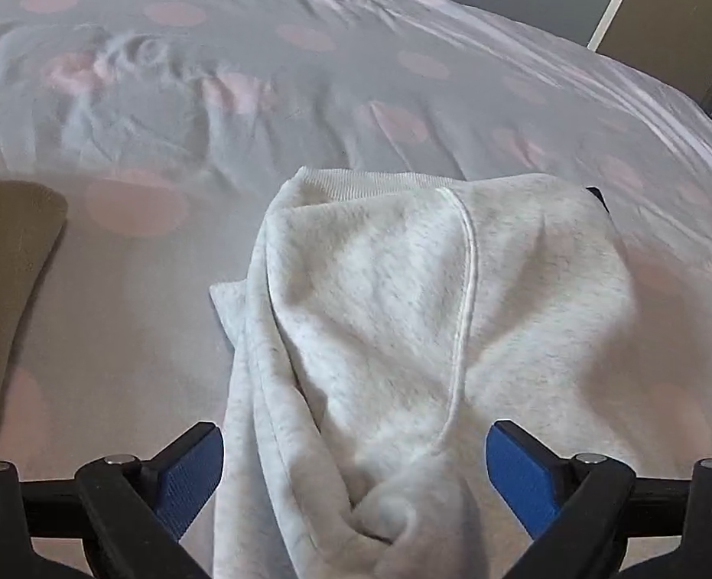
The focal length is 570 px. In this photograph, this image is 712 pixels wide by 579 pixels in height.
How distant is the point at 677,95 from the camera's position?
1.11 metres

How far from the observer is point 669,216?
23.90 inches

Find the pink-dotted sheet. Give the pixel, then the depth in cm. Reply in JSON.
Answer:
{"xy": [203, 39], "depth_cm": 53.5}

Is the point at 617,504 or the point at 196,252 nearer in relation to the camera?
the point at 617,504

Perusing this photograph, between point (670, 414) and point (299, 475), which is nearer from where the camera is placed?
point (299, 475)

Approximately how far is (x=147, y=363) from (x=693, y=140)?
37.87 inches

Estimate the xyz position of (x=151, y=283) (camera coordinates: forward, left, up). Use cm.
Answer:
(31.2, 11.7, 0.4)

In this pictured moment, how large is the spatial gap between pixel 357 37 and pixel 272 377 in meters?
0.56

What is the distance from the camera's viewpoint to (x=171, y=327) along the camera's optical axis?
0.30 metres

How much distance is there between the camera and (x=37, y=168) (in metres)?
0.34

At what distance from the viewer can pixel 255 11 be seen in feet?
2.09

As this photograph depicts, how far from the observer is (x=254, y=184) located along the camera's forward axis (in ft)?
1.31

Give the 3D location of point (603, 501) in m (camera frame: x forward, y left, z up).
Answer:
(0.082, -0.040, -0.034)

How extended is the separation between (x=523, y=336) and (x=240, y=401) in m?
0.14

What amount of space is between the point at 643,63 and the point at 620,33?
0.610ft

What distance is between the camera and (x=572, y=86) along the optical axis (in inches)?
32.22

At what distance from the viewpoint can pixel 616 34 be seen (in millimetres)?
1664
